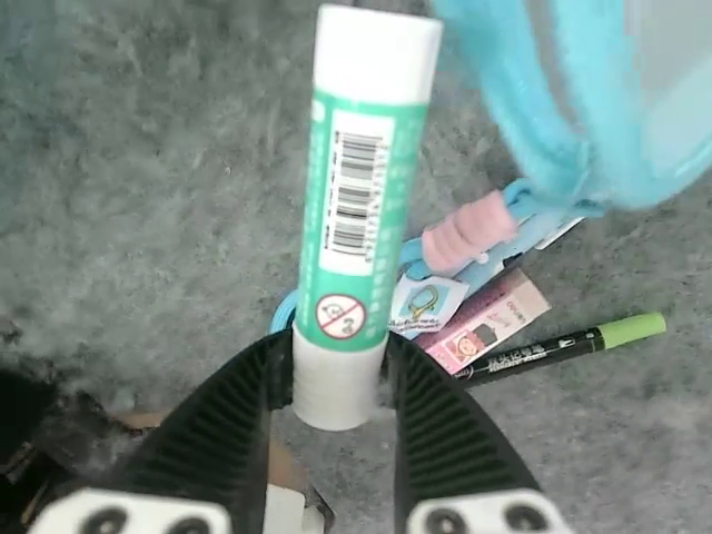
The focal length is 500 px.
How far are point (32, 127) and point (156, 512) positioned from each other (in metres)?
0.167

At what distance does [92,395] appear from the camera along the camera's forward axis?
23.0 cm

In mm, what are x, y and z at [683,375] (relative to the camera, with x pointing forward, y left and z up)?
(222, -141, -48)

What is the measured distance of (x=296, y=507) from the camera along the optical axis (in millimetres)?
243

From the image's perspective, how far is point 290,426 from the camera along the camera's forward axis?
0.236 m

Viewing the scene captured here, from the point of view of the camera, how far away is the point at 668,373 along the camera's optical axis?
0.729 ft

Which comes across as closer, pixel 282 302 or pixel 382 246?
pixel 382 246

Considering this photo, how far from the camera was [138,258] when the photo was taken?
0.203 m

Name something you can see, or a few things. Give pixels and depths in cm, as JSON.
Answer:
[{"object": "glue stick", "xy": [363, 188], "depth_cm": 9.4}]

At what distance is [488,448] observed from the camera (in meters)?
0.091

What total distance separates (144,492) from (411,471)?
4.4cm

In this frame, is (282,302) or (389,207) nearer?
(389,207)

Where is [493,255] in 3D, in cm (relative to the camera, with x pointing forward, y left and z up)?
(19.0, -4.9, 0.5)

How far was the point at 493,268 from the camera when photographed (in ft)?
0.632

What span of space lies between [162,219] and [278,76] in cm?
7.2

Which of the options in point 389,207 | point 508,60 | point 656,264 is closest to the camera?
point 389,207

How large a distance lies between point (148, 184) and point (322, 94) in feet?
0.409

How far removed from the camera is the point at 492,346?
0.660ft
